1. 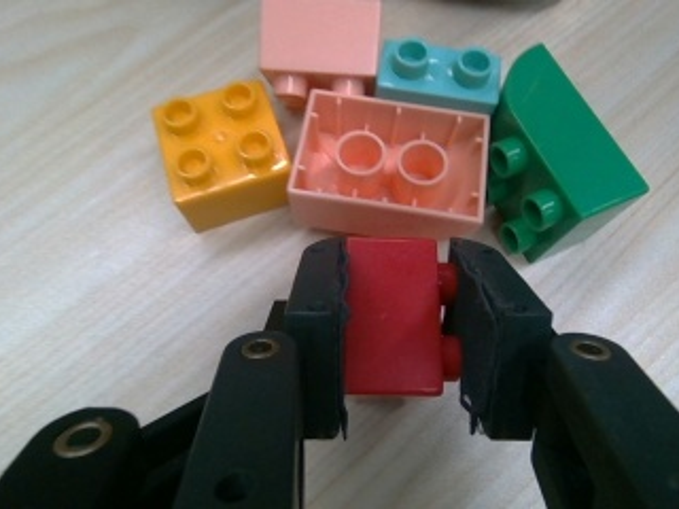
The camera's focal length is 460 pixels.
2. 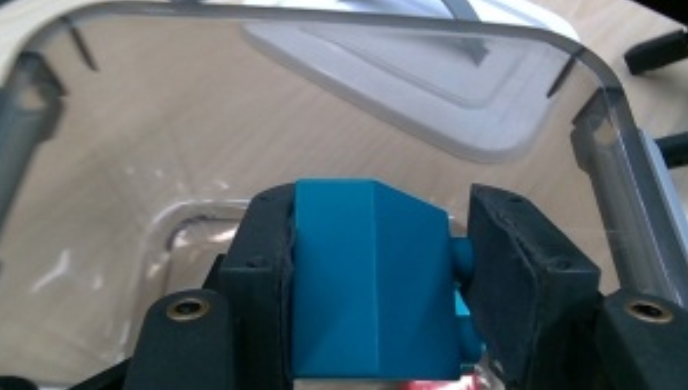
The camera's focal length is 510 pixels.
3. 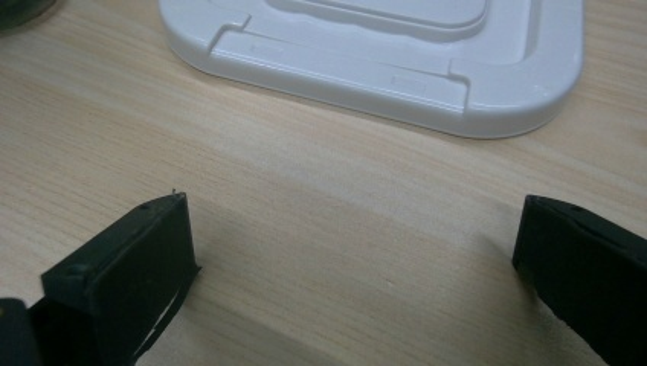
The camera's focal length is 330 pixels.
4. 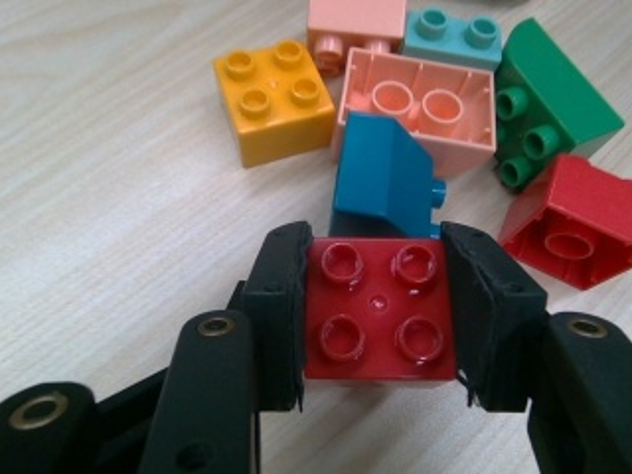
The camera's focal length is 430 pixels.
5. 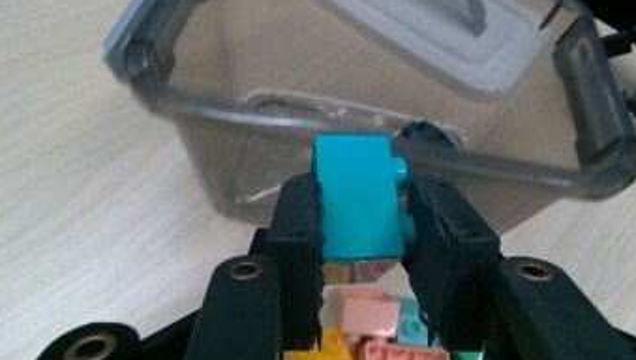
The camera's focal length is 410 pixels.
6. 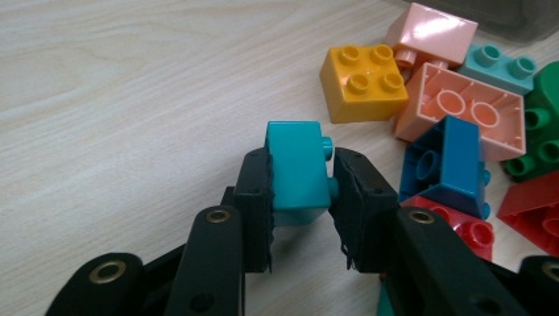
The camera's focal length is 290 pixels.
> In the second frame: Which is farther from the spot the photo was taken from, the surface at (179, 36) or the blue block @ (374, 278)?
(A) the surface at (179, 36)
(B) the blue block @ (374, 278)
A
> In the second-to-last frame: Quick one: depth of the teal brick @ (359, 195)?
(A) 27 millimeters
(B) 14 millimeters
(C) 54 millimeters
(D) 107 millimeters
D
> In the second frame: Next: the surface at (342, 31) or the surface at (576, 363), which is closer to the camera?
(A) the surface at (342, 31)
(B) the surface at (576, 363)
B
